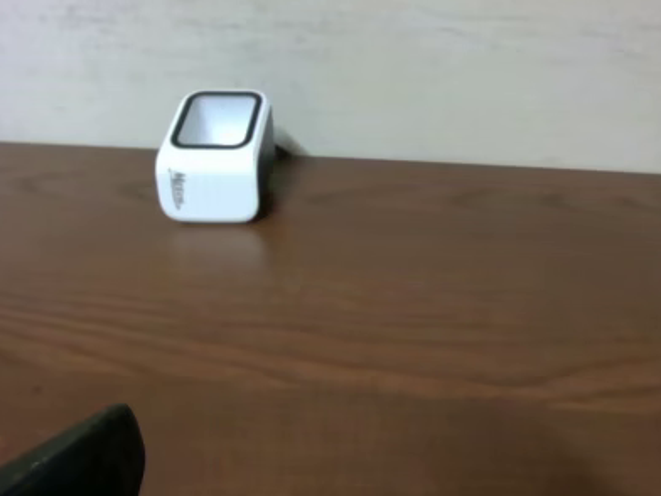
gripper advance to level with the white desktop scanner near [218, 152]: 15.1 in.
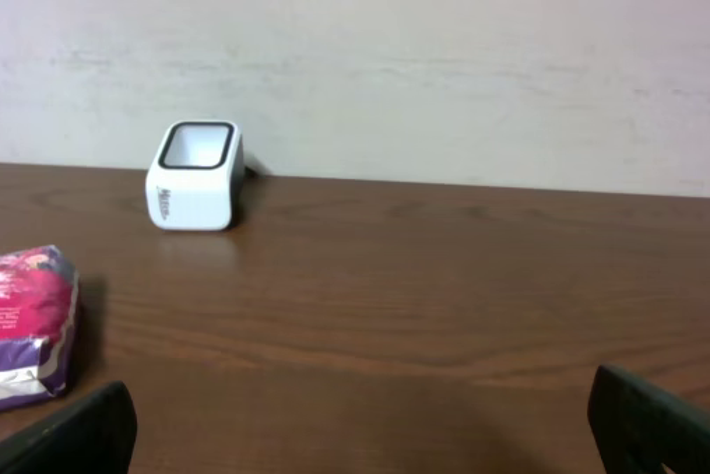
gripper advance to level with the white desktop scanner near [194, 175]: 15.0 in.
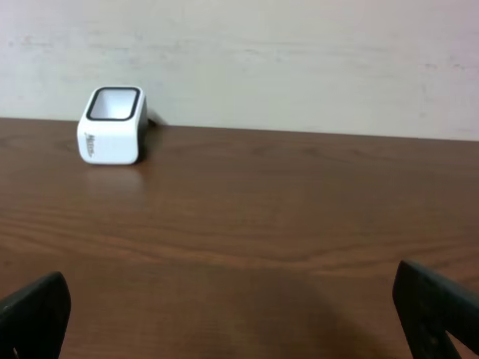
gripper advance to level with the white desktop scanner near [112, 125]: 15.0 in.
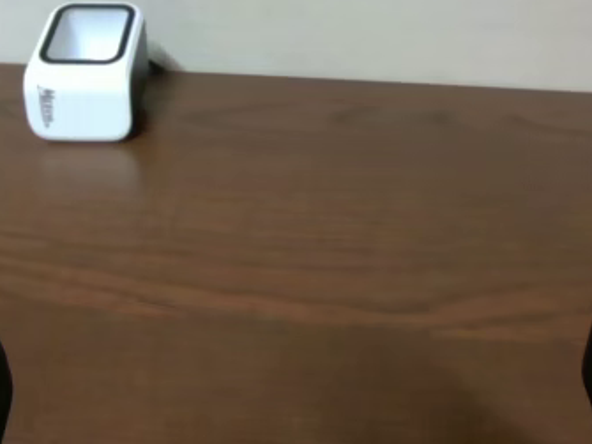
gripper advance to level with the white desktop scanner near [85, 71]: 15.0 in.
